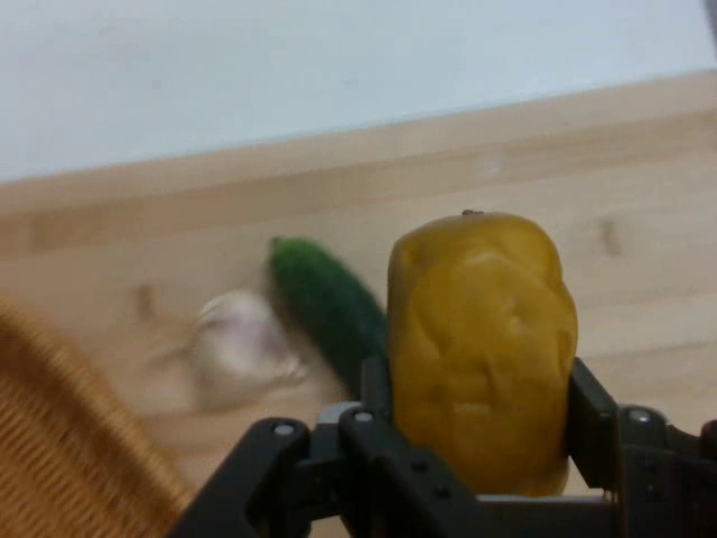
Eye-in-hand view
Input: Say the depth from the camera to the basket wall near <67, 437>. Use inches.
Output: Its depth is about 14.0 inches.
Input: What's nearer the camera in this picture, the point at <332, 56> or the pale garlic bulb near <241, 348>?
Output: The pale garlic bulb near <241, 348>, it seems.
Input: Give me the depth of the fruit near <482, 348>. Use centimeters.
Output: Around 14.5 centimeters.
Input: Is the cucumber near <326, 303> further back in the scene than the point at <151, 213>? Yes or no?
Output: No.
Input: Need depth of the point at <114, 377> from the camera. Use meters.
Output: 0.374 meters or so.
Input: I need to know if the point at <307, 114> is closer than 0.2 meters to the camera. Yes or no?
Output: No.
